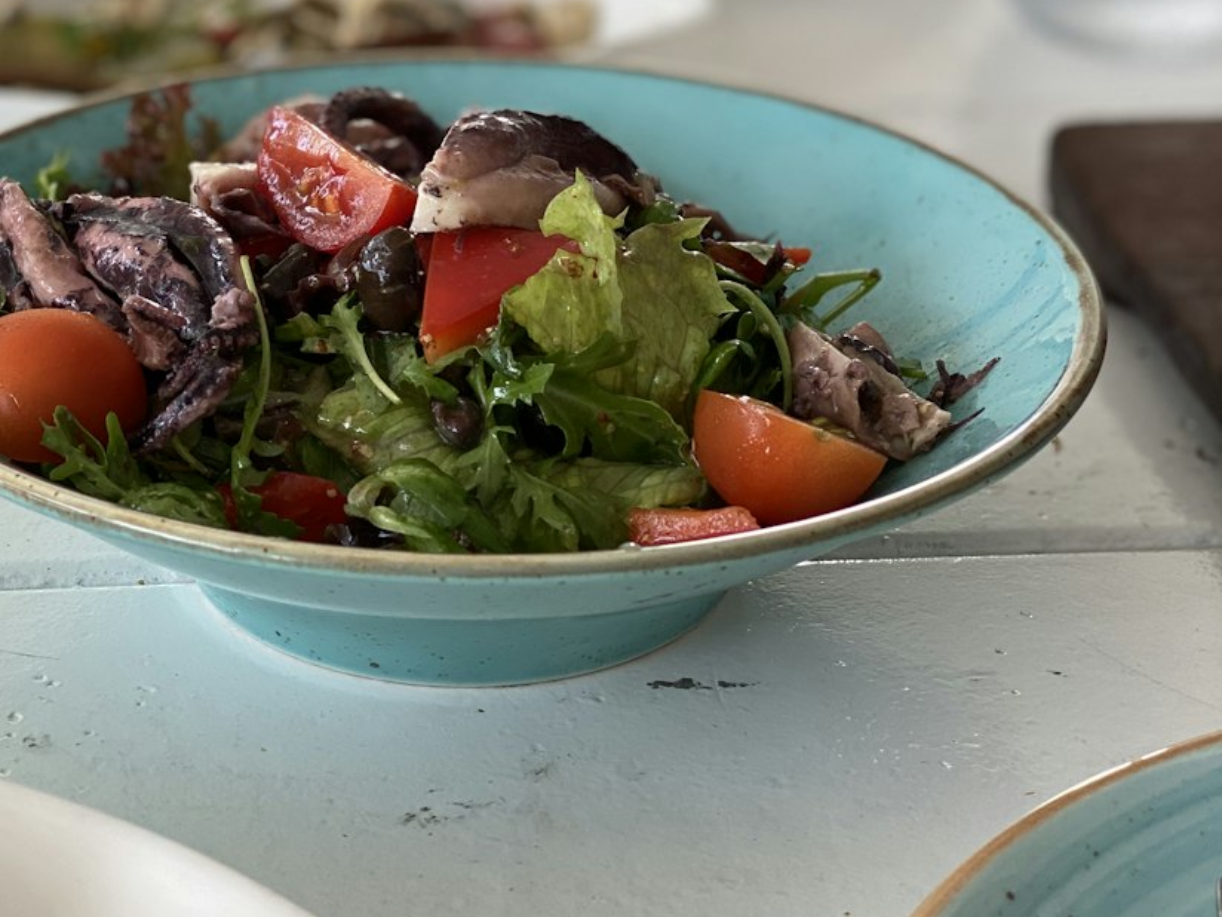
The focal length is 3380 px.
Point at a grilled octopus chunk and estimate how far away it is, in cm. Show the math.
Location: (521, 169)
Opposite edges: (420, 180), (633, 160)
Apparent size = √((633 − 420)² + (180 − 160)²) = 214 px
Physical size ≈ 3.7 cm
Distance = focal length × physical size / apparent size = 3380 × 3.7 / 214 = 58.4 cm
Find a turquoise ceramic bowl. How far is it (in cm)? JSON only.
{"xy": [574, 600], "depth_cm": 55.0}
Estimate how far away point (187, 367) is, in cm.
58.5
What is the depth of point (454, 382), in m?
0.584
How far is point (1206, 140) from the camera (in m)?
0.742
